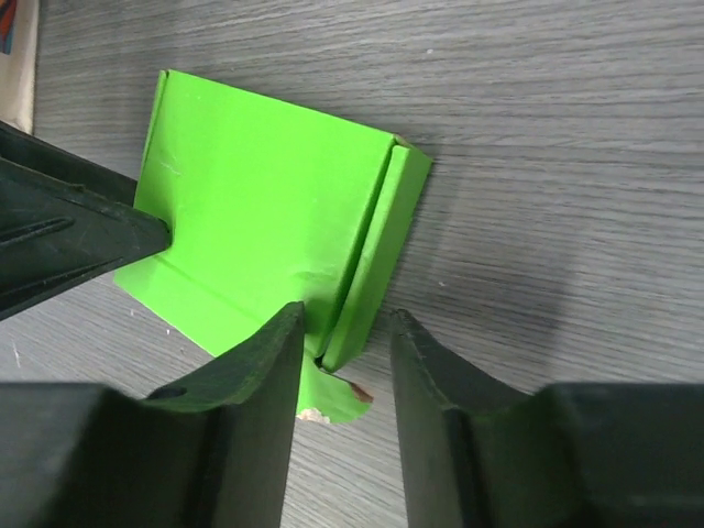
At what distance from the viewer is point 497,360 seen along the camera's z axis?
0.144 metres

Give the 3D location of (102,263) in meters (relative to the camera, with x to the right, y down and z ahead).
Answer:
(-0.100, 0.000, 0.171)

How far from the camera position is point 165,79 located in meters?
0.187

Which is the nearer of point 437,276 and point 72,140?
point 437,276

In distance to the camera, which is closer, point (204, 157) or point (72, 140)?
point (204, 157)

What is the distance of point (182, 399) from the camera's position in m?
0.069

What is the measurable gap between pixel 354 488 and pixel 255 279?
96 millimetres

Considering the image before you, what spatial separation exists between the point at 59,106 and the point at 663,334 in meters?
0.351

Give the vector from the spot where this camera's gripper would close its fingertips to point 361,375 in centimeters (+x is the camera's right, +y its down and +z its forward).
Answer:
(0.6, 2.7, 2.3)

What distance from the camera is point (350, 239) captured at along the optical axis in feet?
0.455

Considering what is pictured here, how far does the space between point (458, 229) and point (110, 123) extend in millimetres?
222

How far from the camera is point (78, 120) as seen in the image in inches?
10.77

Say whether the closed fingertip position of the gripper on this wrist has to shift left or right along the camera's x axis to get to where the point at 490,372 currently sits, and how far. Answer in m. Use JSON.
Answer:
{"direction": "right", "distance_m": 0.049}

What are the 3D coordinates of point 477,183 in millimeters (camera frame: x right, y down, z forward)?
(42, -27, 144)

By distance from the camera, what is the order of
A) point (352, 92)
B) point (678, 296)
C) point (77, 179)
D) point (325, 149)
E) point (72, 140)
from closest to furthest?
point (678, 296) → point (325, 149) → point (352, 92) → point (77, 179) → point (72, 140)

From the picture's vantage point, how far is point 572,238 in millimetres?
130

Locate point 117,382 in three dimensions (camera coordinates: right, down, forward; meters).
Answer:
(-0.147, 0.074, 0.266)

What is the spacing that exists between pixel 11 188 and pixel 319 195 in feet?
0.348

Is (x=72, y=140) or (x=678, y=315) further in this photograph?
(x=72, y=140)

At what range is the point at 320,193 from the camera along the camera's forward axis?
0.474 feet

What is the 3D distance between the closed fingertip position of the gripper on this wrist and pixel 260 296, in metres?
0.034

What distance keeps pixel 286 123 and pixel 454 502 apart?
0.128m

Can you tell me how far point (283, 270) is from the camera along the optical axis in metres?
0.154

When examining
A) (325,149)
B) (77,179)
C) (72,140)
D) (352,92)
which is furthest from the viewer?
(72,140)

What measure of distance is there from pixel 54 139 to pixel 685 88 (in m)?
0.344

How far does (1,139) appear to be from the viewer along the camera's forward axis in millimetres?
182

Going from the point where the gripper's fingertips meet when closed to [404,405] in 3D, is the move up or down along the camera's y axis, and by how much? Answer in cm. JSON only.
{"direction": "down", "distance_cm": 1.7}
